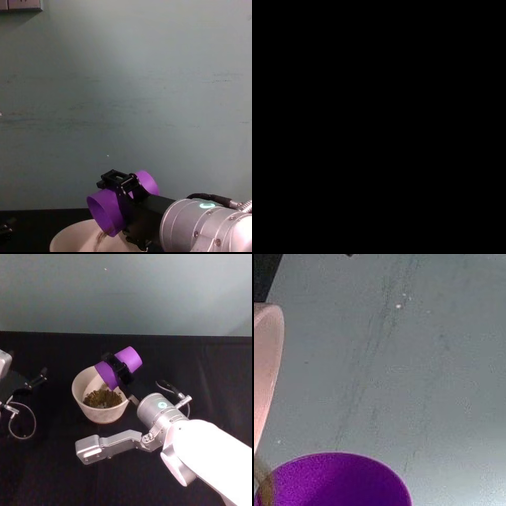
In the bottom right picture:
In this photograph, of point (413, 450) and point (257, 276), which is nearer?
point (257, 276)

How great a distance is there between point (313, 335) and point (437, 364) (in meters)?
0.249

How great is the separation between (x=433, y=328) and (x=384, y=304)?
106 mm

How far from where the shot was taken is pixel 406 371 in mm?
791

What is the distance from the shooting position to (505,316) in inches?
33.45

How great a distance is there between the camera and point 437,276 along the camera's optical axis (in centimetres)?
84.1

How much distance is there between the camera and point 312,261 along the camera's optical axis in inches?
31.58

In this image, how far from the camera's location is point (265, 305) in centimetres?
14.8

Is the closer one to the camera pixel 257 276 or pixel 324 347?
pixel 257 276

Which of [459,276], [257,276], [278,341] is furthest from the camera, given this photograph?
[459,276]

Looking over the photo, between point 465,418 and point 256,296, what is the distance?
20.11 inches

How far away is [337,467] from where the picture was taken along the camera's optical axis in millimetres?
159

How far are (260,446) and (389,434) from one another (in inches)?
9.54

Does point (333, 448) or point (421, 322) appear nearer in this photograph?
point (333, 448)

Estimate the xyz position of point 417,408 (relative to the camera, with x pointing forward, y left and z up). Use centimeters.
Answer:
(78.1, -6.9, -5.4)

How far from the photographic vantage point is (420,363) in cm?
79.9

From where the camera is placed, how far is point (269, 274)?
433 mm

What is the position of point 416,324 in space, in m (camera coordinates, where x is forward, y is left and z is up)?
(0.813, -0.070, 0.111)

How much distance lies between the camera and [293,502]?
157mm

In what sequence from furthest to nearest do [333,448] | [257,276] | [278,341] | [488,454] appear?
1. [488,454]
2. [333,448]
3. [257,276]
4. [278,341]

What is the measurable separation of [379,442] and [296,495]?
60.5 centimetres

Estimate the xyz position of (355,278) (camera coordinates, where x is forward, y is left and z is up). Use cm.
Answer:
(81.0, 5.1, 20.6)

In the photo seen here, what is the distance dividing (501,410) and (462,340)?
15.3 centimetres
